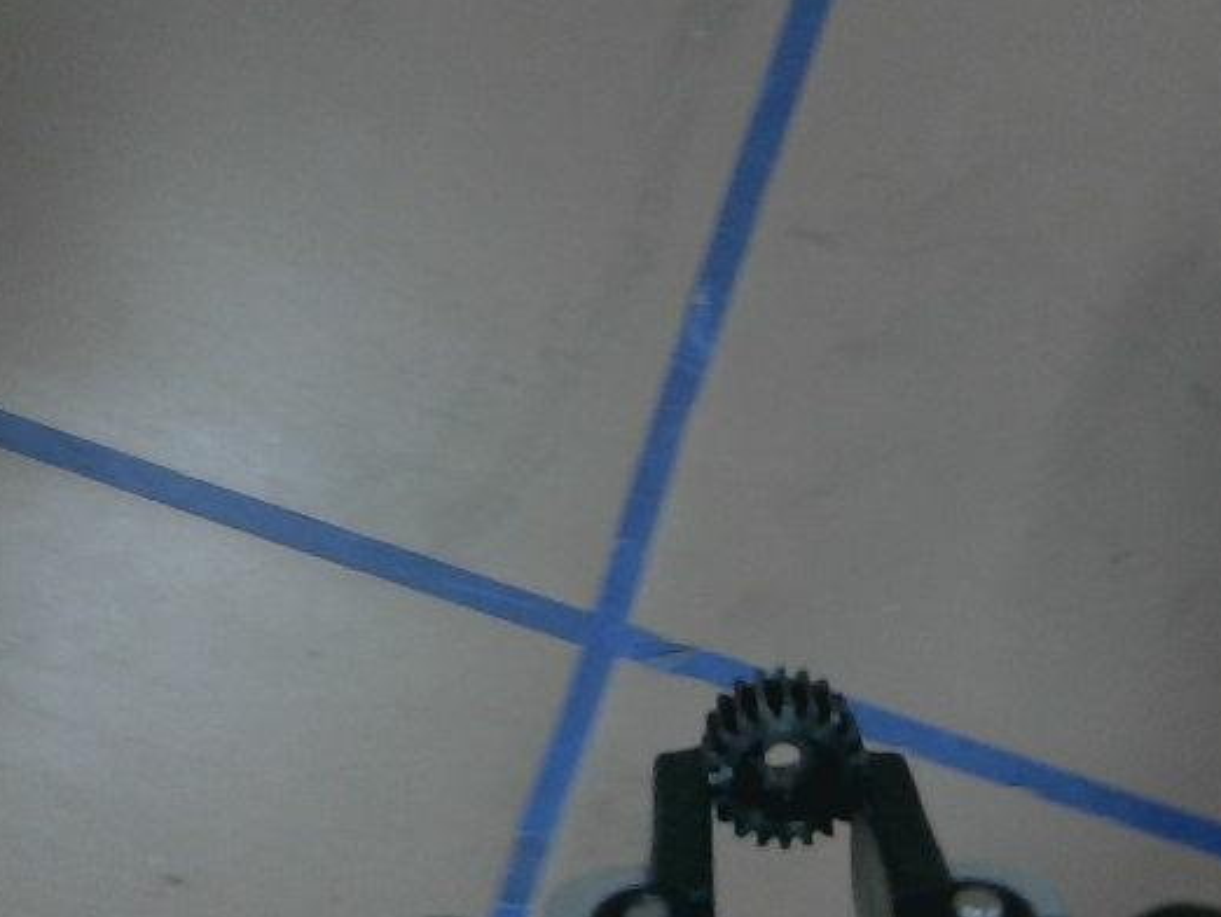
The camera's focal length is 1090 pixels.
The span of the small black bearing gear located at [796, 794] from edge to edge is 0.022 meters.
